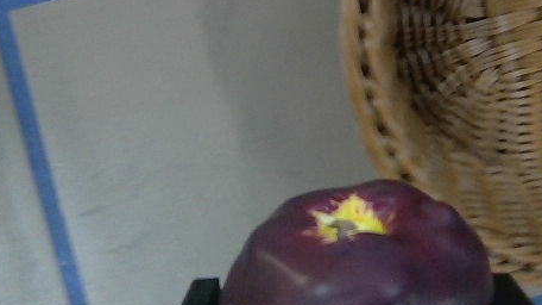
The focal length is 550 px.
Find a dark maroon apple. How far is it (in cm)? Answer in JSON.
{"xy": [361, 285], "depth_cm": 11.4}
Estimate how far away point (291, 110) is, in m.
0.299
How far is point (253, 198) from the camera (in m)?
0.303
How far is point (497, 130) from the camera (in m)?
0.306
